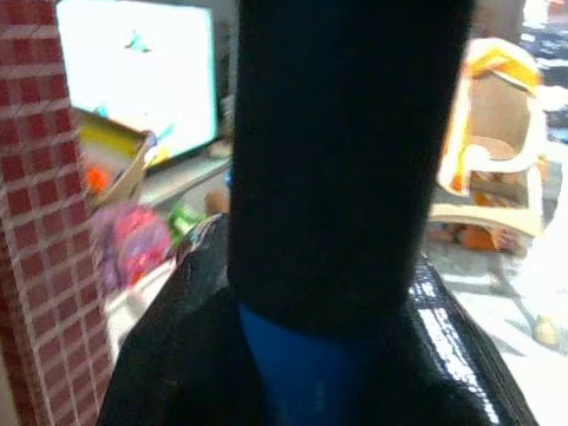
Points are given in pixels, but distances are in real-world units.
Measure the straight-line distance from the spot at pixel column 188, row 328 to the spot at pixel column 258, row 323. Roughly 0.9 cm.
Of the spot at pixel column 70, row 274 and the spot at pixel column 206, row 264, which is a longer way from the camera? The spot at pixel column 70, row 274.
Has the spot at pixel column 40, row 293 got more than 150 cm of space between it and the camera? No.
the spot at pixel column 72, row 302 or the spot at pixel column 137, row 151 nearer to camera The spot at pixel column 72, row 302.
How much distance lies between the spot at pixel column 40, row 293 and the spot at pixel column 137, row 151, point to point? Roughly 56.2 cm.
I need to know if the spot at pixel column 188, row 328 is closer than 5 cm to the camera. No.
Could you estimate how far the spot at pixel column 258, row 323 is from the camera? Roughly 6.1 cm.
how far is it the spot at pixel column 70, row 274 to the spot at pixel column 72, row 302 Roughly 4.9 cm.
